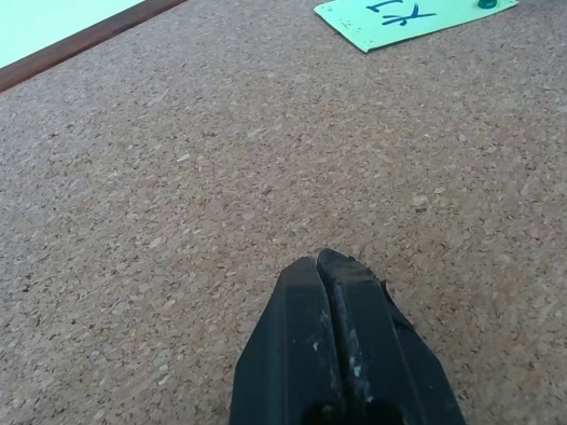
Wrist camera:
Could you tell me how far apart the spot at (321, 40) and the spot at (2, 8) really are?
a: 94.4 cm b: 20.8 cm c: 201.3 cm d: 44.3 cm

b

How far back from the lens is the spot at (508, 82)?
a: 24.2 cm b: 15.0 cm

b

Give the depth of the spot at (385, 297) relative to the camera.
a: 14.1 cm b: 7.9 cm

b

